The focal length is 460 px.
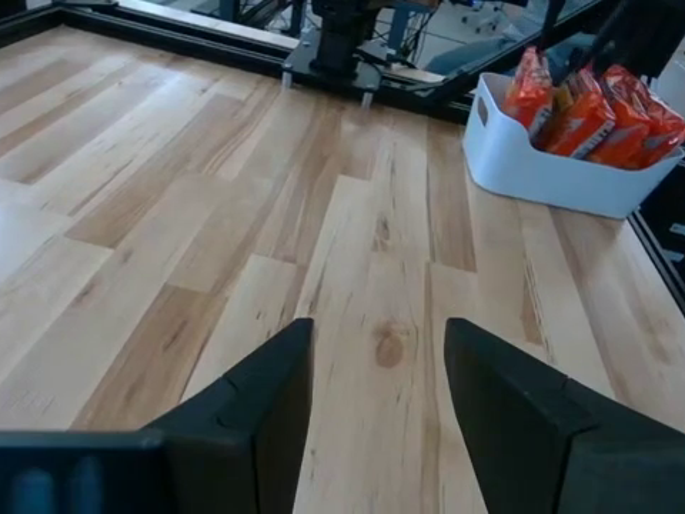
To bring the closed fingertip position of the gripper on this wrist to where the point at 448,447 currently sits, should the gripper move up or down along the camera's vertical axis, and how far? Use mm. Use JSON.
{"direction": "down", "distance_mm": 85}

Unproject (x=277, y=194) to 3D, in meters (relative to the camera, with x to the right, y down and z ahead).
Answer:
(-0.057, -0.054, 0.408)

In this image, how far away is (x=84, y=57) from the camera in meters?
0.549

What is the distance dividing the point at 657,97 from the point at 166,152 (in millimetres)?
501

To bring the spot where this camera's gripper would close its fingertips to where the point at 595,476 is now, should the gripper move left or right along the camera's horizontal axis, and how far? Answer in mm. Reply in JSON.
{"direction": "right", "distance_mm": 20}

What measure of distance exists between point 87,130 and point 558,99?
1.514 ft

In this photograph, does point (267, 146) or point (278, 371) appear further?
point (267, 146)

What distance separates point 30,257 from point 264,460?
0.309 meters

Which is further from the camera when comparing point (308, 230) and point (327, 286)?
point (308, 230)

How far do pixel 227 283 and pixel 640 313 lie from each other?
0.332 metres

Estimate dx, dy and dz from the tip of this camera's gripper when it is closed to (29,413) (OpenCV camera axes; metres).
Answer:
(-0.164, 0.057, 0.115)

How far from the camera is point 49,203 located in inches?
13.46

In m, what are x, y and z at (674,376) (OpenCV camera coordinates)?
(0.240, 0.086, 0.329)

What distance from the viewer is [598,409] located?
6.5 centimetres

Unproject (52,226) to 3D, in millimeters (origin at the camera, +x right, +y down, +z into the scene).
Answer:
(-205, -22, 325)

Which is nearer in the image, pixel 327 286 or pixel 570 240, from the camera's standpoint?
pixel 327 286

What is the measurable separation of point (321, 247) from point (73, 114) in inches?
11.30

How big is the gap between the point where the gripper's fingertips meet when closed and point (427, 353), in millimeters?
203

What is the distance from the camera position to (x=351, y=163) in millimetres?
477

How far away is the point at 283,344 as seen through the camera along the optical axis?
0.088 meters

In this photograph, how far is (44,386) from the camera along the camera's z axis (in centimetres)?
23.6

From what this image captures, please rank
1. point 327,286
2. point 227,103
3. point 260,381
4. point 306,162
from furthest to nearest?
point 227,103 → point 306,162 → point 327,286 → point 260,381

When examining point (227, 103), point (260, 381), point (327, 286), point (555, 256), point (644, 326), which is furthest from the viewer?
point (227, 103)

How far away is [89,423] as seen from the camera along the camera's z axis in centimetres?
22.6

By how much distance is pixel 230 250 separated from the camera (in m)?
0.342

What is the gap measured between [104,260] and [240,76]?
14.57 inches

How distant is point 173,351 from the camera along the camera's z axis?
0.875 ft
